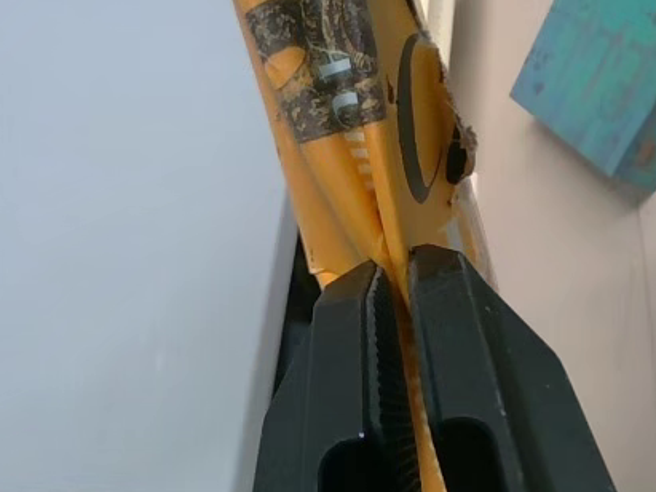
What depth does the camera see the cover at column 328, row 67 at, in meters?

0.101 meters

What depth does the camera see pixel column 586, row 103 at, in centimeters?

37.8 centimeters

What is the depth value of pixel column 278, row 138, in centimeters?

10.7 centimeters

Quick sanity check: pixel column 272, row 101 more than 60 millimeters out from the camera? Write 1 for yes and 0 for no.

1

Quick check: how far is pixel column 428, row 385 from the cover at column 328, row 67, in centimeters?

5.6 centimeters

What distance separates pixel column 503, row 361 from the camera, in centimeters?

6.9 centimeters

